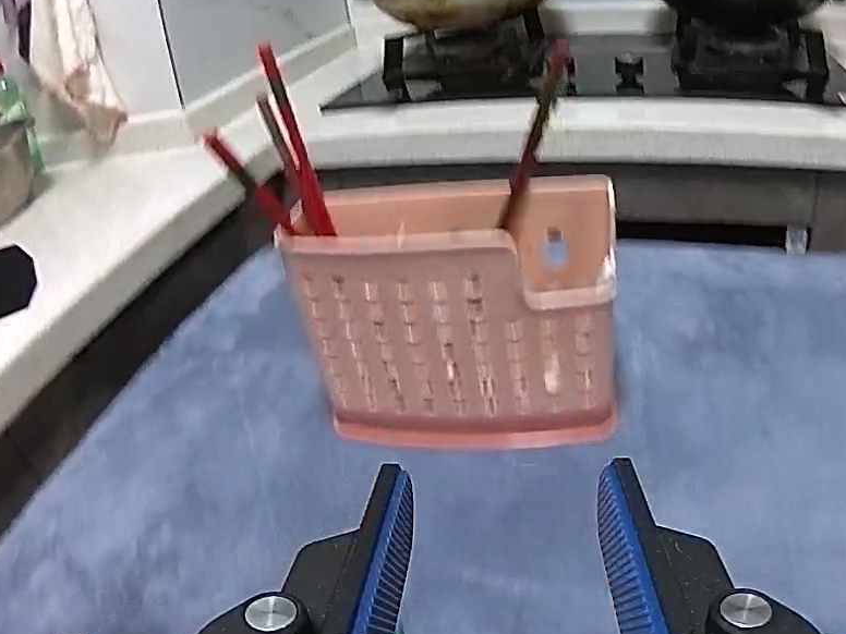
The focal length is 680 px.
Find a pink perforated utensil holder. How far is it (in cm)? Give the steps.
Location: (447, 330)
Endpoints: (305, 326), (613, 307)
Apparent size = sqrt((613 - 305)^2 + (326 - 307)^2) = 309 px
True size: about 17.9 cm
Distance = focal length * true size / apparent size = 680 * 17.9 / 309 = 39.4 cm
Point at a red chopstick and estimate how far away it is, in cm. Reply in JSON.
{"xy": [260, 193], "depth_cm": 33.3}
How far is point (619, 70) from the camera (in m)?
0.838
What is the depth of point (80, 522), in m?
0.384
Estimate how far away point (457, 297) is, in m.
0.359
